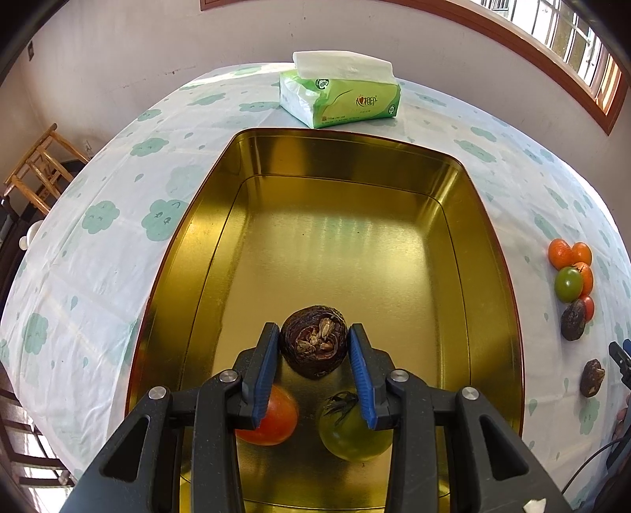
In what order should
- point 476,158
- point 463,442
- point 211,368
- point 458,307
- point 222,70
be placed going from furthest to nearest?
point 222,70, point 476,158, point 458,307, point 211,368, point 463,442

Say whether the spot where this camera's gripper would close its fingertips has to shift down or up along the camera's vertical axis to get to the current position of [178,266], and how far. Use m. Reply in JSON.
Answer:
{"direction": "up", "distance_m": 0.036}

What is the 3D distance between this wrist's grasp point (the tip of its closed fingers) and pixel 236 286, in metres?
0.06

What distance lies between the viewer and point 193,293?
13.3 centimetres

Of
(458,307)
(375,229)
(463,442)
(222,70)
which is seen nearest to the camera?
(463,442)

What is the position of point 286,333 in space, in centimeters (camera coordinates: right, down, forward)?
(-1.3, 3.2, 11.4)

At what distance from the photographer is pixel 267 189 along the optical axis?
19.0cm

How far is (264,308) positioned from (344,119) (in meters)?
0.23

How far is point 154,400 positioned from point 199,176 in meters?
0.20

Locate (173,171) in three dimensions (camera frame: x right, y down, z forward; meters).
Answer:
(-0.147, -0.102, 0.209)

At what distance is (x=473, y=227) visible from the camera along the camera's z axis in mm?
140

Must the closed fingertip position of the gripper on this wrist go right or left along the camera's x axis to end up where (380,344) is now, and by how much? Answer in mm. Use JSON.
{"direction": "right", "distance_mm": 39}

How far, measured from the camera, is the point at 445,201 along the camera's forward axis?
7.20 inches

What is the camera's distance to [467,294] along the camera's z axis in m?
0.14

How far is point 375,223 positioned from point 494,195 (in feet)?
0.57

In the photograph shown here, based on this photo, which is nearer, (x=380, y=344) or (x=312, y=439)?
(x=312, y=439)

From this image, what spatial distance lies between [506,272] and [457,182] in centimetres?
8.8

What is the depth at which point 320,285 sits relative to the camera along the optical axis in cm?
15.2

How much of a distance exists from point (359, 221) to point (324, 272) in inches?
2.03

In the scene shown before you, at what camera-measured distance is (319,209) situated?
0.599 feet

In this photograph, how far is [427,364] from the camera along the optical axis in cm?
12.9

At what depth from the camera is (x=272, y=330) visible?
10.9cm

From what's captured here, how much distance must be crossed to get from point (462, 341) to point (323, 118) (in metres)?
0.26

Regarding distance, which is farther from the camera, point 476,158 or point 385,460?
point 476,158

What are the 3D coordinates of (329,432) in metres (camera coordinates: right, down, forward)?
(0.007, 0.071, 0.088)

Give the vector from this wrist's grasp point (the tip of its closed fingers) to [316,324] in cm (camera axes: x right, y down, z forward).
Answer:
(0.1, -0.8, -1.7)

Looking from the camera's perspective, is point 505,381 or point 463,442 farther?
point 505,381
